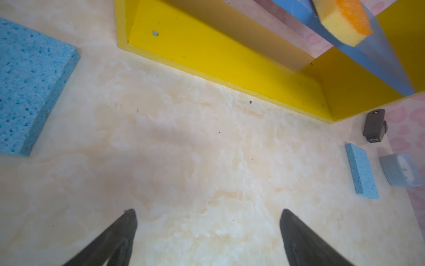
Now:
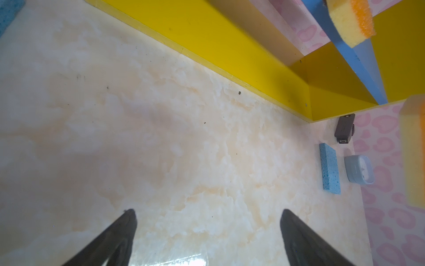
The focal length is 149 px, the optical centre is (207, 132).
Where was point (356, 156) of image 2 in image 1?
[394, 155]
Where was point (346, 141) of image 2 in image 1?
[379, 140]
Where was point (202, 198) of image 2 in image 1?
[222, 202]
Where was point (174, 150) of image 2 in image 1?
[193, 159]
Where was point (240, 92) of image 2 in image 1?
[251, 101]
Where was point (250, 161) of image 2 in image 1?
[267, 166]
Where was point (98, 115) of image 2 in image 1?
[131, 133]
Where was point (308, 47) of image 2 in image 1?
[320, 48]
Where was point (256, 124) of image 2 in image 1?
[270, 129]
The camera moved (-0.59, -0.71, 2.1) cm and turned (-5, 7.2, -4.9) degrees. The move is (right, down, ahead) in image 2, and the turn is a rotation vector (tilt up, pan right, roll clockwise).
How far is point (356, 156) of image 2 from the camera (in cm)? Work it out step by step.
In image 1: (394, 155)
Lens distortion: small
Without the rotation = (394, 155) rotated by (5, -7.2, 4.9) degrees = (349, 153)
Disparity in x = 349 - 356 = -7 px, too small to triangulate
Depth by eye: about 50.3 cm
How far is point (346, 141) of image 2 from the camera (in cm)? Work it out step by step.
In image 1: (379, 140)
Lens distortion: small
Without the rotation = (379, 140) rotated by (5, -7.2, 4.9) degrees = (339, 139)
Disparity in x = 339 - 346 = -7 px, too small to triangulate
Depth by eye: about 49.9 cm
